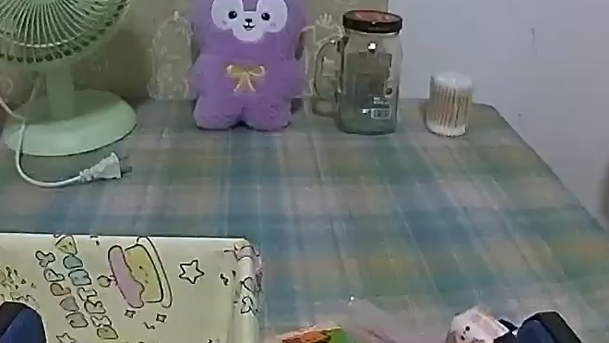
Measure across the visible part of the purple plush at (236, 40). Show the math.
Physical size ≈ 12.5 cm
Endpoints: (194, 40), (299, 42)
Size in the image = √((299 - 194)² + (42 - 40)²) = 105 px
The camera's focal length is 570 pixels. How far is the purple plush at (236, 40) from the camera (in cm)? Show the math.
Depth = focal length · physical size / size in the image = 570 · 12.5 / 105 = 67.9 cm
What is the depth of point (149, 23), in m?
0.733
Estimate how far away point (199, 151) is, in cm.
62.9
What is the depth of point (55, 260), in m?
0.302
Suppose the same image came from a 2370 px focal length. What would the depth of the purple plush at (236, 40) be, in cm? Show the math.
Depth = focal length · physical size / size in the image = 2370 · 12.5 / 105 = 282.1 cm
